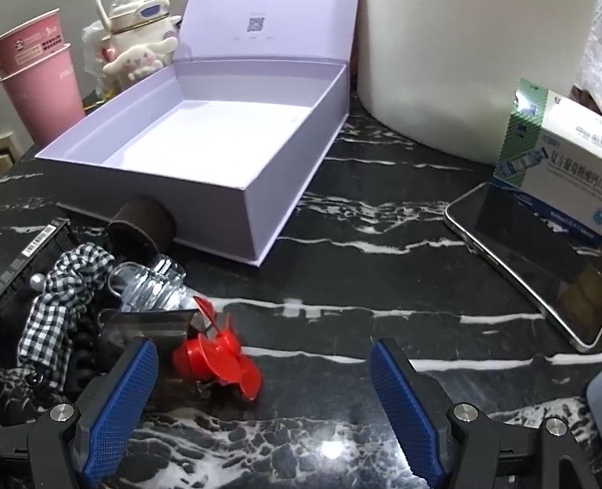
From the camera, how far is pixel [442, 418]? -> 7.3 cm
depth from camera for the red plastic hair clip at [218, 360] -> 12.7 cm
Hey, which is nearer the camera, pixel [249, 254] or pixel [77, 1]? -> pixel [249, 254]
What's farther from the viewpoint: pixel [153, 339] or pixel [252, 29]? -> pixel [252, 29]
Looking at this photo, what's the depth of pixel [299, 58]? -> 32.3 cm
